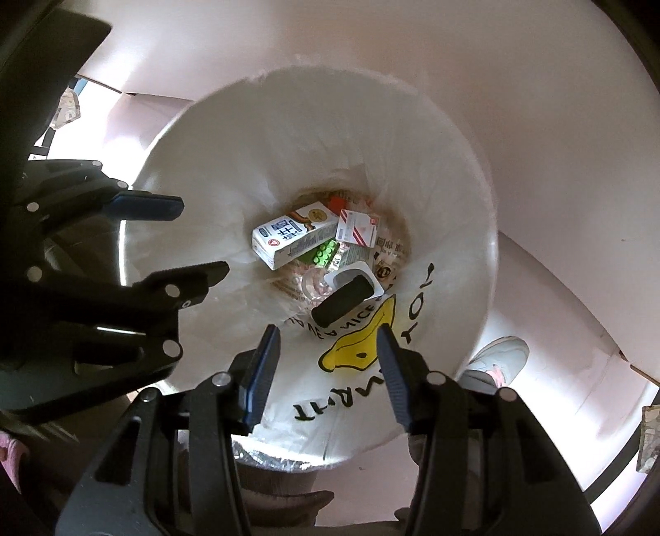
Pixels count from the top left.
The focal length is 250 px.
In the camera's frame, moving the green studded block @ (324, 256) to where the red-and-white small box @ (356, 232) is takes 4.5 centimeters to the right, 3.1 centimeters up and 3.5 centimeters back.
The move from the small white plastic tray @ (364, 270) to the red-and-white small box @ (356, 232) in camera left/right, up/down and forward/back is 0.7 centimeters to the left, 5.2 centimeters up and 2.8 centimeters forward.
